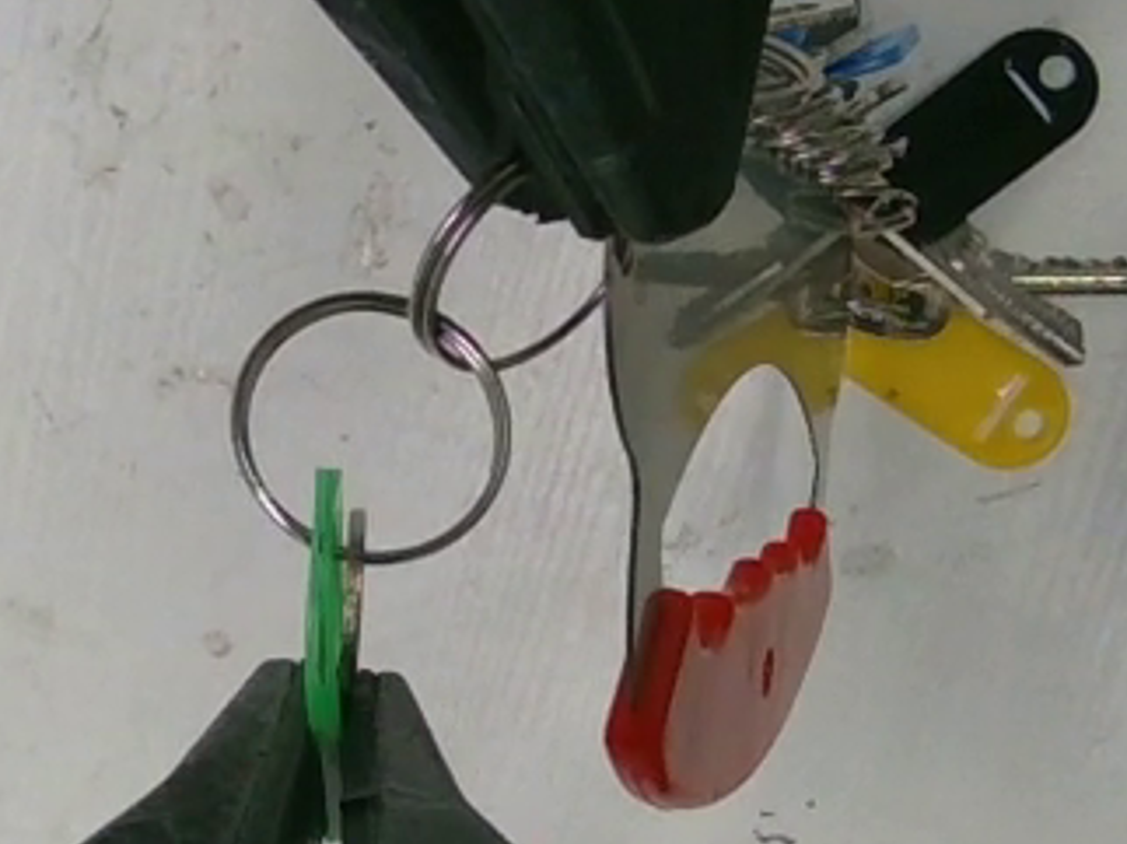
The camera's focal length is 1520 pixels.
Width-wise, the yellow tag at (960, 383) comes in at 22 mm.
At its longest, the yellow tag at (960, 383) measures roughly 36 mm.
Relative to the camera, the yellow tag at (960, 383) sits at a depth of 289 mm.
